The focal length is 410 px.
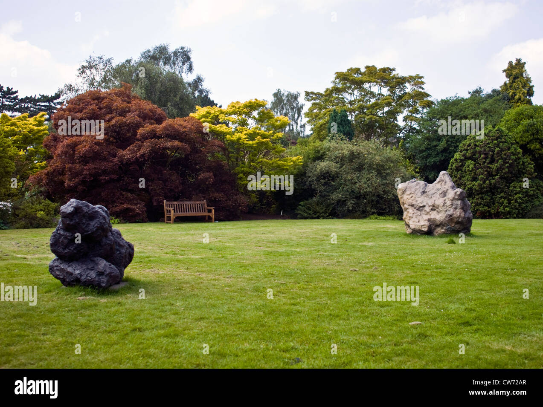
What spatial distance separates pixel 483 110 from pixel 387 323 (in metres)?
30.7

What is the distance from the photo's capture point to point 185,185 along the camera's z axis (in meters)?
21.5

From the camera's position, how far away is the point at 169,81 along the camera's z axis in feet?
97.4

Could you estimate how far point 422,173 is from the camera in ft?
98.6

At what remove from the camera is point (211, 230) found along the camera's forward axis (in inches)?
592

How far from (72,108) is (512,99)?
34.8m

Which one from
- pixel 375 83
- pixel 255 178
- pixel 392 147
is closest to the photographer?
pixel 255 178

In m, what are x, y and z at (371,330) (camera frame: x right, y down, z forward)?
(1.05, 1.33, 4.29)

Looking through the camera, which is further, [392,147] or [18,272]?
[392,147]

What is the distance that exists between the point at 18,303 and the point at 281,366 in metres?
3.59

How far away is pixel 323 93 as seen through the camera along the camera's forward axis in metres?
38.3

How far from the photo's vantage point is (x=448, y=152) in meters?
28.5

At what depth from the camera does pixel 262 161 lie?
75.5 ft

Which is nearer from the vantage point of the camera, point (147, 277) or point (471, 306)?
point (471, 306)

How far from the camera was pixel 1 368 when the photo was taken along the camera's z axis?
3.26 metres

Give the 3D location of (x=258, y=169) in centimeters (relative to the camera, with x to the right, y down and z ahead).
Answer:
(-76, -194, 2356)

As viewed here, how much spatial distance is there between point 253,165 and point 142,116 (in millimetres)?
6577

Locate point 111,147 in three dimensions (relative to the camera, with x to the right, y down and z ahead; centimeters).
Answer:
(-742, -262, 1900)

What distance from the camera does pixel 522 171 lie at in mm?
23523

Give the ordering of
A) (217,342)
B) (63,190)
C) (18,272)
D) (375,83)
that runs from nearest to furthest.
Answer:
(217,342) < (18,272) < (63,190) < (375,83)

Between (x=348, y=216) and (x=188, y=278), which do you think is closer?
(x=188, y=278)

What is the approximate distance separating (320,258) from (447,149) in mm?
23438

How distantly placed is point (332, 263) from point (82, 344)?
5.29 metres
